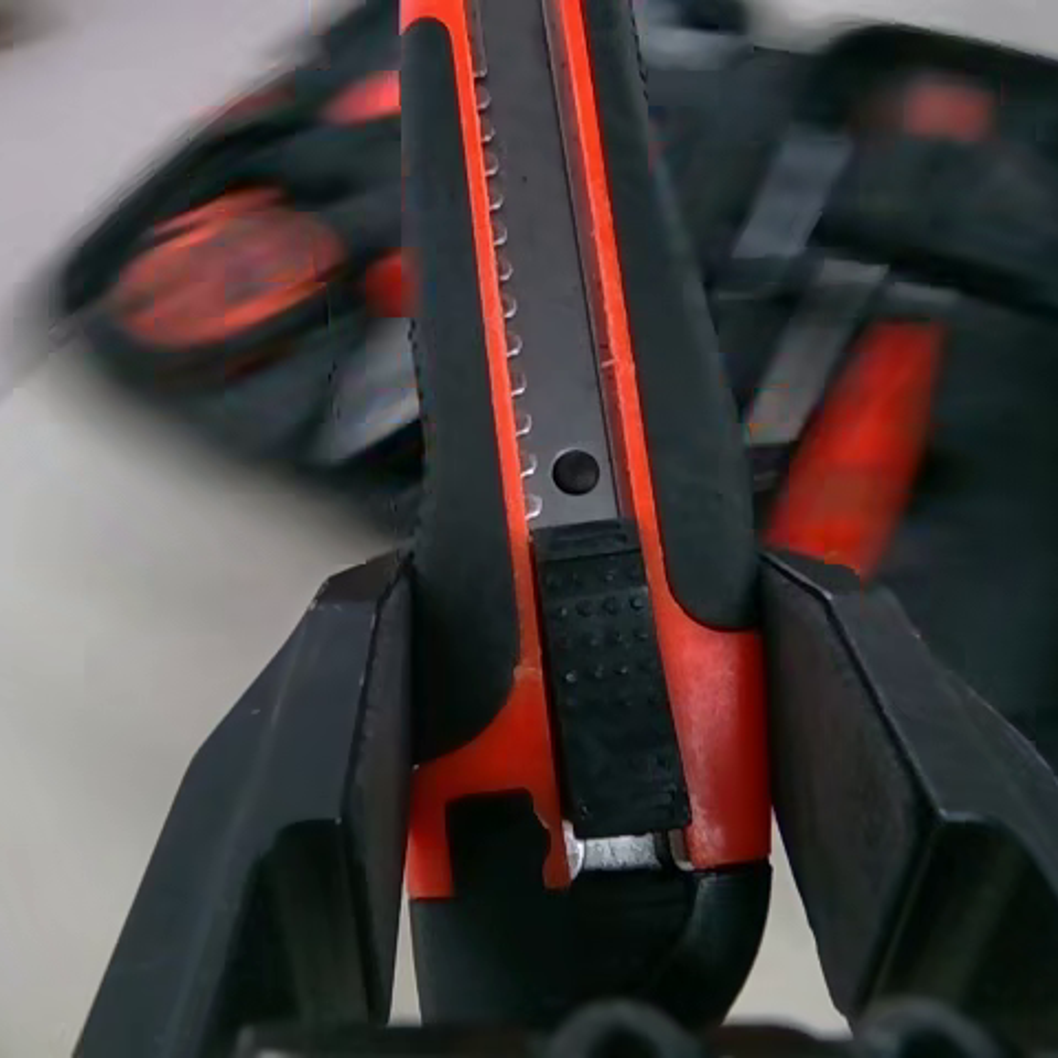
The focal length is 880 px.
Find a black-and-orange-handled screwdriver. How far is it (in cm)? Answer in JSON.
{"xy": [591, 810], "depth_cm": 8.4}
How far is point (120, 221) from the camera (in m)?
0.26
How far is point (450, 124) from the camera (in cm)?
11.7
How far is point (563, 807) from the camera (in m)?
0.09
